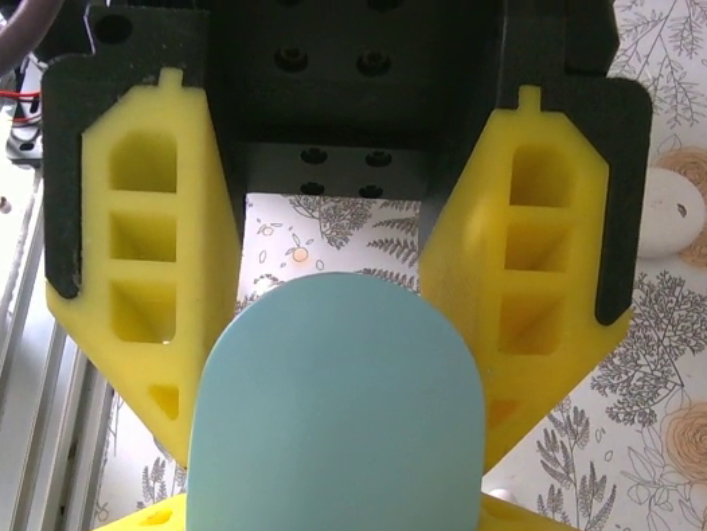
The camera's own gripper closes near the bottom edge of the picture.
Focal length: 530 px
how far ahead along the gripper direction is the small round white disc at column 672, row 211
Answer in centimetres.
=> 19.3cm
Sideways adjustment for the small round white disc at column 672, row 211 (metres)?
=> right by 0.182m
